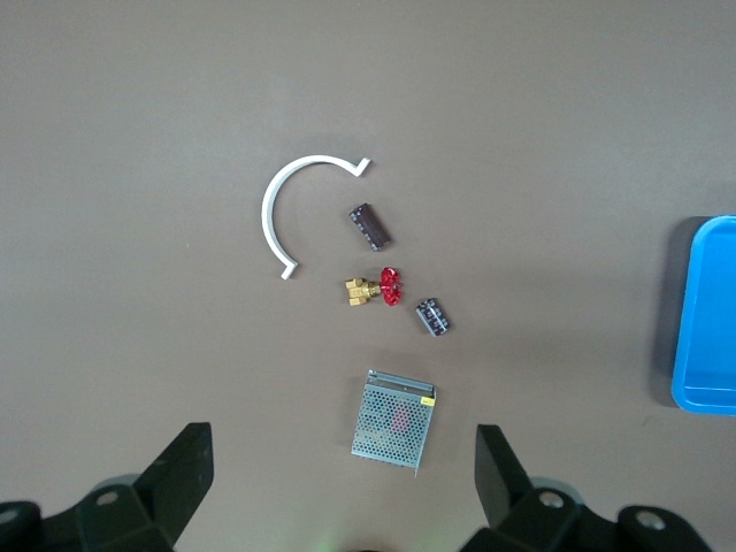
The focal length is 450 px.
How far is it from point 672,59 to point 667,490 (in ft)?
1.95

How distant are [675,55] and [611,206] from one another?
0.647 ft

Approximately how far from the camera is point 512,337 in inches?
24.78

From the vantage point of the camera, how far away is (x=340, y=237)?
0.63 m

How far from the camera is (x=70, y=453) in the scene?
2.354 ft

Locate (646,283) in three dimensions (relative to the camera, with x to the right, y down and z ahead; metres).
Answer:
(0.375, 0.004, 0.602)

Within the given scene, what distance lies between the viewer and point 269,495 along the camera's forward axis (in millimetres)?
701

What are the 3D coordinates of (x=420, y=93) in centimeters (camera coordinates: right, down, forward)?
(6.4, -24.8, 58.8)

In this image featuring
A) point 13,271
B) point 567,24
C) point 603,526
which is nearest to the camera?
point 603,526

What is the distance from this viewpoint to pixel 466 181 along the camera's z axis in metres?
0.60

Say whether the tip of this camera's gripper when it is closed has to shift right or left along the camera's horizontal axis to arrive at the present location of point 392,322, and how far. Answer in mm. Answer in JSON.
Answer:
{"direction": "right", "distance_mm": 40}

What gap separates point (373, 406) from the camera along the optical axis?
0.62m

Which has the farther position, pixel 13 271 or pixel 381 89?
pixel 13 271

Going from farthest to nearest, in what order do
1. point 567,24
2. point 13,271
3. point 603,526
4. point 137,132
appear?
1. point 13,271
2. point 137,132
3. point 567,24
4. point 603,526

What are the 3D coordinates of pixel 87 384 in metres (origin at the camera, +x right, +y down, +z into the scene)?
(-0.446, 0.163, 0.696)

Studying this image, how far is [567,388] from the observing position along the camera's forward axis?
24.98 inches

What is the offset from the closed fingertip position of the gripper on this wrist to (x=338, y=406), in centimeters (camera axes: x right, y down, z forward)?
(-3.9, 12.6, 50.4)

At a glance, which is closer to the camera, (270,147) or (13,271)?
(270,147)

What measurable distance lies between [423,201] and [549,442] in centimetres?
39.5

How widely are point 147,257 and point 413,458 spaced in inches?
19.08

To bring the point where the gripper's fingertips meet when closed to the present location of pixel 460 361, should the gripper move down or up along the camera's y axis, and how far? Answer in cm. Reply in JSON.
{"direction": "down", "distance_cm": 5.4}

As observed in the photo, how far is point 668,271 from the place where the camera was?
1.961 feet

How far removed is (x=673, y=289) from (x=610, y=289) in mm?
84

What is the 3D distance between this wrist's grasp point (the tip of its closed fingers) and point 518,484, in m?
0.07

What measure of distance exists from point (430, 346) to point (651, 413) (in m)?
0.33

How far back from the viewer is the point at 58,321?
2.238 feet

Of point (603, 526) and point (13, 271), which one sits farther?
point (13, 271)
